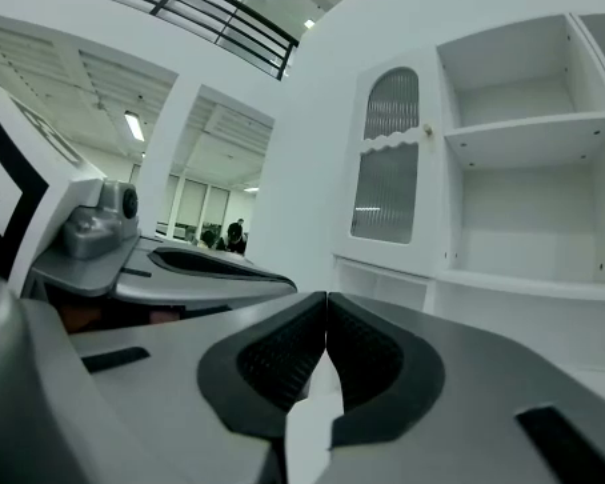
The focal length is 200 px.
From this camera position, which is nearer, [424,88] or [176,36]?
[424,88]

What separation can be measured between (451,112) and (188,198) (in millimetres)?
6166

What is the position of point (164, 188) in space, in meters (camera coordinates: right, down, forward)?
(-1.080, -0.364, 1.406)

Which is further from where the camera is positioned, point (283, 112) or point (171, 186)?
point (171, 186)

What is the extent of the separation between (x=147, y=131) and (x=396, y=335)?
14.260 feet

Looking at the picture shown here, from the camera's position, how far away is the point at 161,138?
128.4cm

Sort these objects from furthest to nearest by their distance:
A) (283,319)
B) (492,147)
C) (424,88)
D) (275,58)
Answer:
(275,58)
(424,88)
(492,147)
(283,319)

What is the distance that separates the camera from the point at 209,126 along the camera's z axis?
2.38 meters

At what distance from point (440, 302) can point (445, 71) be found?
65.2 cm

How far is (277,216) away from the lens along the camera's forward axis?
1454mm

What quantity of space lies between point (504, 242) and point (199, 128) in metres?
3.35

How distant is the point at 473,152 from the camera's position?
36.7 cm

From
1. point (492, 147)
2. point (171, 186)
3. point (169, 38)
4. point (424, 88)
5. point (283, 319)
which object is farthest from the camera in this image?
point (171, 186)

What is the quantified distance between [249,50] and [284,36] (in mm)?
570

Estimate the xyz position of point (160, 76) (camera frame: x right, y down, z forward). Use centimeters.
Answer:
(-134.5, -137.2, 126.2)

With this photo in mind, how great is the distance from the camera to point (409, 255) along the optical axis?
0.40 meters

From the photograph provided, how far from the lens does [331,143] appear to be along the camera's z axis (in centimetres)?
104.7

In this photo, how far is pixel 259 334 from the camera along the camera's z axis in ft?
0.25

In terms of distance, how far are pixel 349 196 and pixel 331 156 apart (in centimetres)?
59.4

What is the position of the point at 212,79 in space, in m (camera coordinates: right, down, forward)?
(-0.844, -1.359, 1.360)

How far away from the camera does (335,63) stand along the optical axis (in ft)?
3.65

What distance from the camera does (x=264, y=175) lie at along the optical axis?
1.78 m

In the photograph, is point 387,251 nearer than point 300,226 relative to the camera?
Yes
